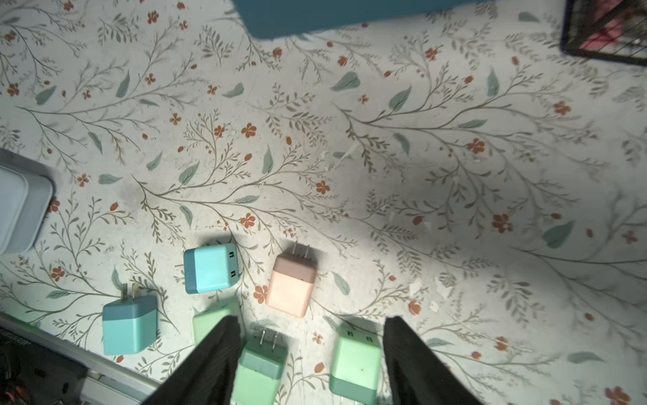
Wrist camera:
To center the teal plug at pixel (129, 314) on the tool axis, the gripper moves 18cm left and 10cm down.
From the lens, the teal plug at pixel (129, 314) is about 22cm away.
